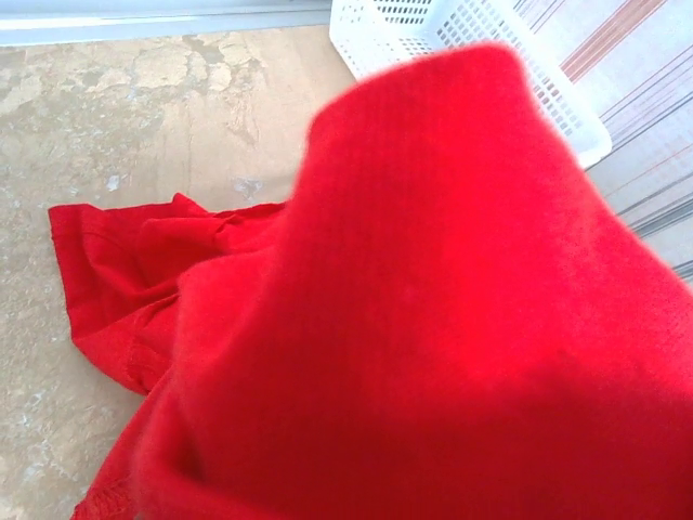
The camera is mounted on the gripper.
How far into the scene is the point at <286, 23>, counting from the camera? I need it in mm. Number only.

531

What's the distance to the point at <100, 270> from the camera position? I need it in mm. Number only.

304

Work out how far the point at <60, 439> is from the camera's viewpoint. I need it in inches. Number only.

10.3

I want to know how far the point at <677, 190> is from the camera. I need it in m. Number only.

0.517

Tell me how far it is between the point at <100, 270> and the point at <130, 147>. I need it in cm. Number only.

12.3

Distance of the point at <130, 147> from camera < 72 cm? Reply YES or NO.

YES.

